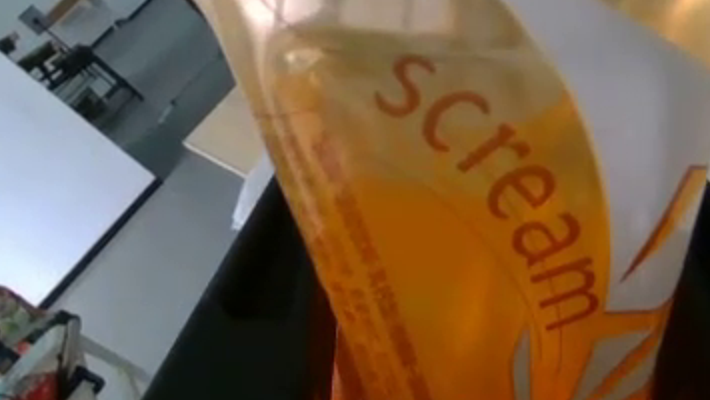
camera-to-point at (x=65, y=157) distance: 3.01 m.
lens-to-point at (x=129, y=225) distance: 3.25 m.
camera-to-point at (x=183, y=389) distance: 0.07 m.
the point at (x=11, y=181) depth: 2.92 m.
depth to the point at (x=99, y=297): 2.90 m.
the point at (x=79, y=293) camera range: 3.07 m.
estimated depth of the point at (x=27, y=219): 2.98 m.
